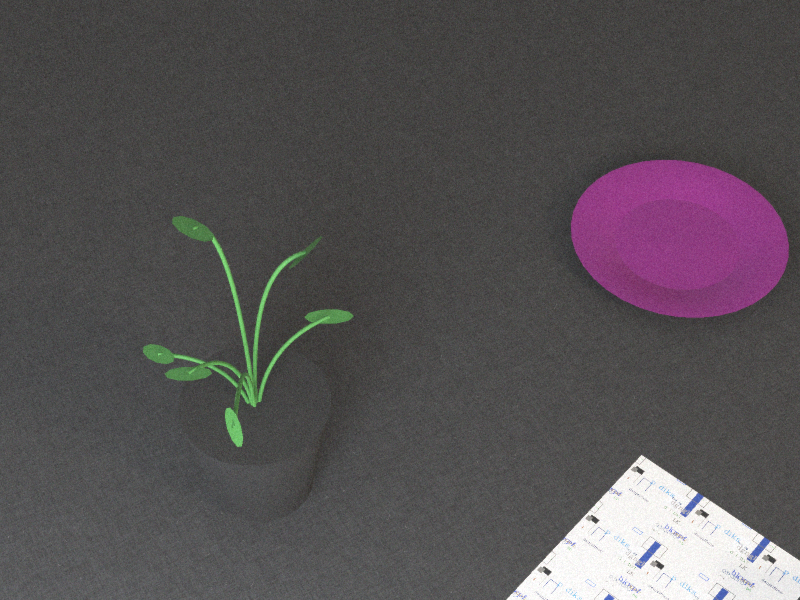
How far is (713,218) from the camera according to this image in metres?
1.725

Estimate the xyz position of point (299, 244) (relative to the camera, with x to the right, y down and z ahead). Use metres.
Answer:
(-0.118, -0.065, 1.697)

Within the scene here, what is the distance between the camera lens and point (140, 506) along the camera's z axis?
4.789 ft

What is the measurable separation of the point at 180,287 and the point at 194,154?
22.0 cm

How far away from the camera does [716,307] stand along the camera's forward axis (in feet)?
5.311

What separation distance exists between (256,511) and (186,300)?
12.35 inches

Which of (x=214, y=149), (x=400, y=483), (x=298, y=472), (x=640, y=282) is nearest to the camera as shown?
(x=298, y=472)

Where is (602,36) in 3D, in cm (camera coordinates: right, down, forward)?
(27.3, -35.6, 195.2)

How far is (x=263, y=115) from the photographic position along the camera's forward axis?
6.046ft

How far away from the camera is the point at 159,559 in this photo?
142.0 cm

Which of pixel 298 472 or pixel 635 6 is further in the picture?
pixel 635 6

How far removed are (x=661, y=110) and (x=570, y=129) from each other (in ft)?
0.411

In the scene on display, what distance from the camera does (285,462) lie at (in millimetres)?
1347

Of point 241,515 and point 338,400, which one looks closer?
point 241,515

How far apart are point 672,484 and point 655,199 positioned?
1.337 ft

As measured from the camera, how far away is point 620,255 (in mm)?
1685

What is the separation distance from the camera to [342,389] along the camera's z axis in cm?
155.9
